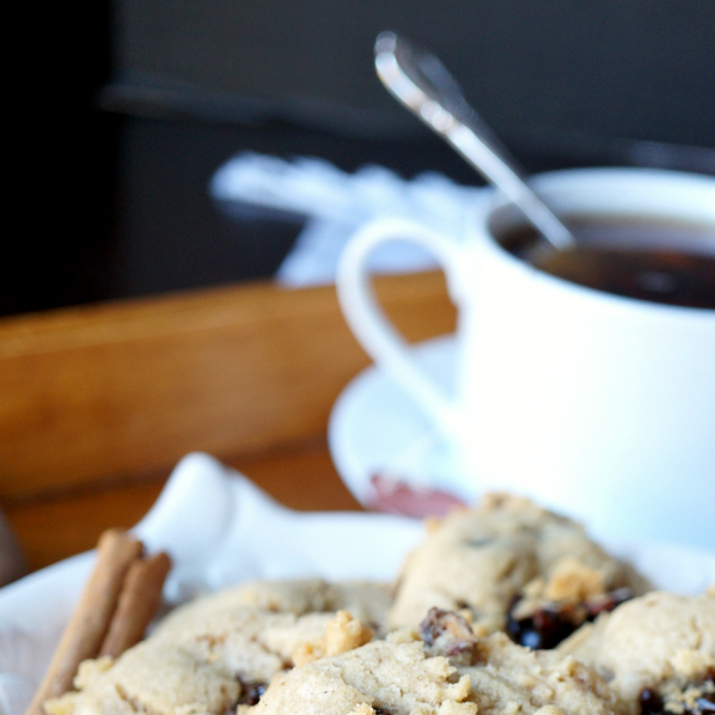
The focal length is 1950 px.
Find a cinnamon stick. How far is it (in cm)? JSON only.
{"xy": [83, 628], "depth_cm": 33.4}
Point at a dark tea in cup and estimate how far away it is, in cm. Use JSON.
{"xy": [679, 263], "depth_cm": 42.9}
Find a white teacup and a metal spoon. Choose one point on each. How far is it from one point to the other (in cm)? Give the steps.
White teacup: pixel (643, 371), depth ≈ 39.0 cm
Metal spoon: pixel (458, 127), depth ≈ 41.9 cm
Gap across the image ≈ 6.8 cm
Depth gap = 41.9 - 39.0 = 2.9 cm
Total distance = sqrt(gap across the image^2 + depth gap^2) = sqrt(6.8^2 + 2.9^2) = 7.4 cm
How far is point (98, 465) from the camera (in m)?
0.433
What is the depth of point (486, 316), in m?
0.406
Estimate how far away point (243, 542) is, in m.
0.369
